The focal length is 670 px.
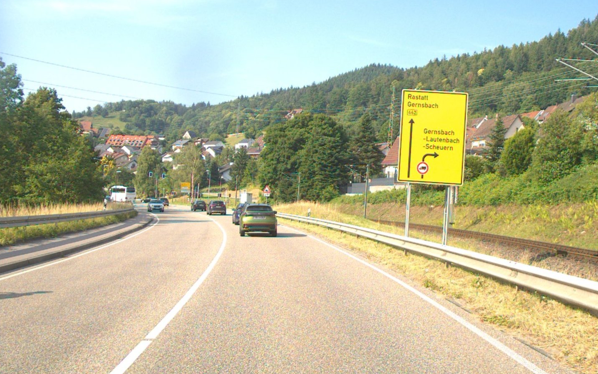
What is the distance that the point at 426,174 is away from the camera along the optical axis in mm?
20471

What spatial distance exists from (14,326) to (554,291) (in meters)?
6.82

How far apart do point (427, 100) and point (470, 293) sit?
10747 millimetres

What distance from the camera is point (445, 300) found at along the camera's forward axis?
1079 cm

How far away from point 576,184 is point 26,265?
40.3 metres

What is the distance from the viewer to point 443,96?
20.5 m

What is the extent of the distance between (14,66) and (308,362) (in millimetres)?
48828

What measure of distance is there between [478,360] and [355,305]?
12.6 feet

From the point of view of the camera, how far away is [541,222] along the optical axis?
4681cm

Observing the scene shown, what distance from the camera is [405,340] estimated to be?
7676 millimetres

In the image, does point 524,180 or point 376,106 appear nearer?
point 376,106

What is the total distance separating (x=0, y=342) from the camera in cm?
751

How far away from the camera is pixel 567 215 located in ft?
149

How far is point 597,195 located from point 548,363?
4013 centimetres

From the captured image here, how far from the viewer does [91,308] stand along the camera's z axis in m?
9.94

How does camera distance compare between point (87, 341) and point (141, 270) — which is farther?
point (141, 270)

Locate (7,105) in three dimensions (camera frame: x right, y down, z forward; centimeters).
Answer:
(-1975, -523, 4616)

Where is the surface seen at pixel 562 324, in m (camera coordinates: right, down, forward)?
(3.08, 1.53, 7.74)

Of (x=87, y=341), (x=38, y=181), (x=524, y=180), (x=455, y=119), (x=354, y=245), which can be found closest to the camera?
(x=87, y=341)

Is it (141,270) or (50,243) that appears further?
(50,243)

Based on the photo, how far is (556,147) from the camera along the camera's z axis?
52.9 m

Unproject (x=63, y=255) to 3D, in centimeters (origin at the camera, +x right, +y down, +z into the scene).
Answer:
(-689, 190, 1978)

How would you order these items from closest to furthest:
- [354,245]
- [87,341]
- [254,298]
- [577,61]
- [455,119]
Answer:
[87,341]
[254,298]
[455,119]
[354,245]
[577,61]
